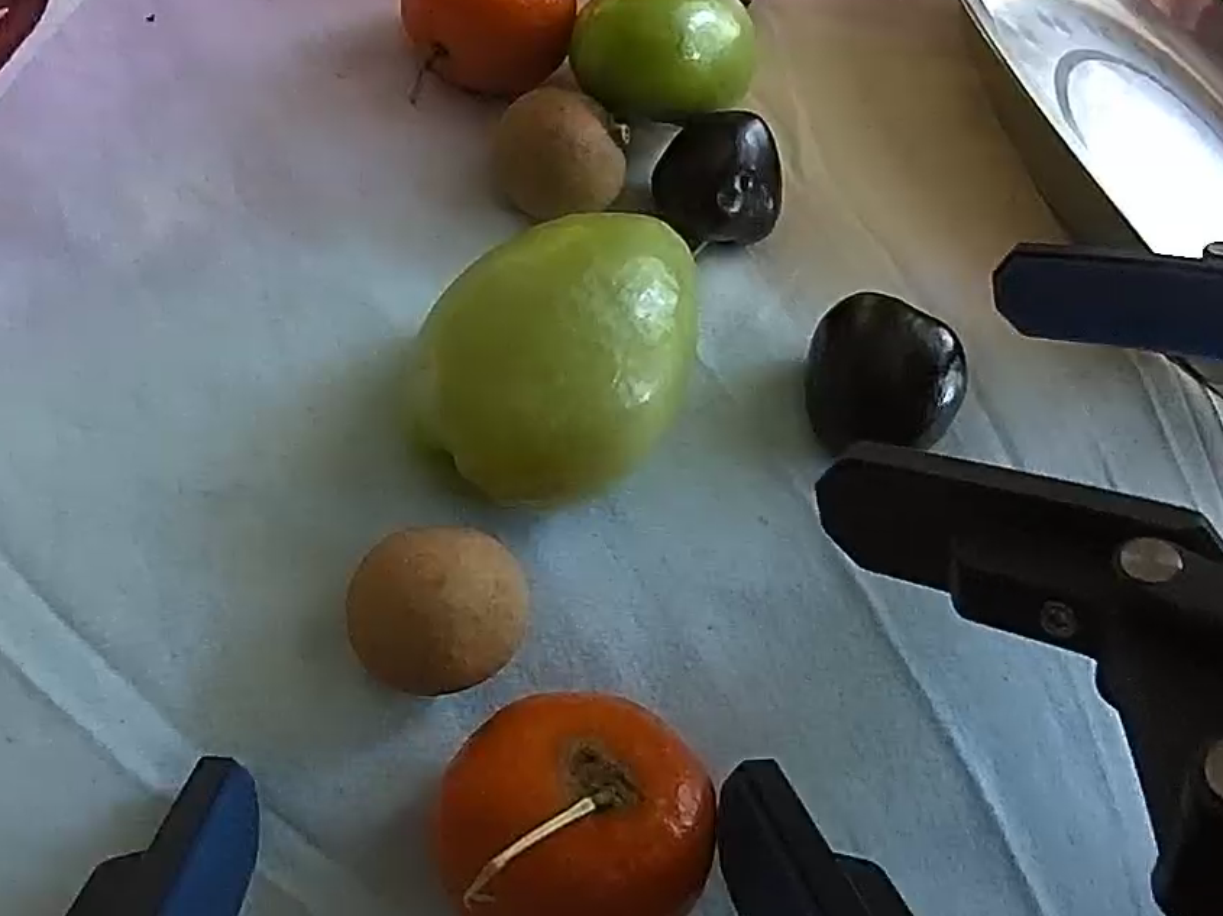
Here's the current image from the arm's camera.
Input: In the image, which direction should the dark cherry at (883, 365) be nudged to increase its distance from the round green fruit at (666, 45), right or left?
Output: right
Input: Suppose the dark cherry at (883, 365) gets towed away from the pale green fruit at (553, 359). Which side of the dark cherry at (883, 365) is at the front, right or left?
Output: right
